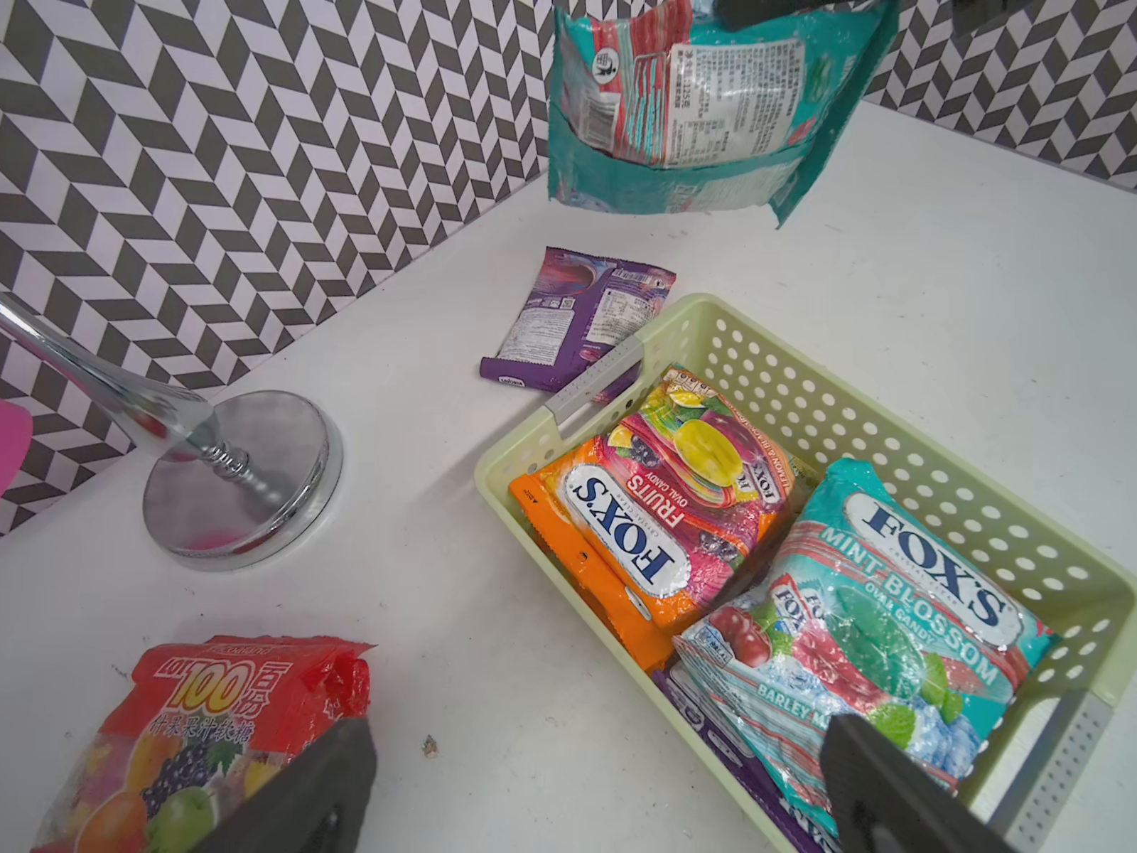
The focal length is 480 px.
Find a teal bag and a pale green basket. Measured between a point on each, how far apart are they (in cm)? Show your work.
Teal bag: pixel (696, 116), depth ≈ 24.4 cm
Pale green basket: pixel (1089, 599), depth ≈ 24.5 cm
Offset in the image plane ≈ 30.7 cm
Depth offset = 24.5 - 24.4 = 0.1 cm
Total distance = sqrt(offset in the image plane^2 + depth offset^2) = sqrt(30.7^2 + 0.1^2) = 30.7 cm
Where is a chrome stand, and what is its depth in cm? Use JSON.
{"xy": [241, 484], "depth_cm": 38.8}
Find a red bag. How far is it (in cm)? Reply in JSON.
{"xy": [232, 703], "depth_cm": 28.1}
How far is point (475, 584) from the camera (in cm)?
35.4
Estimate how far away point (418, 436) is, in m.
0.427
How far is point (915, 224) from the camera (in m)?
0.499
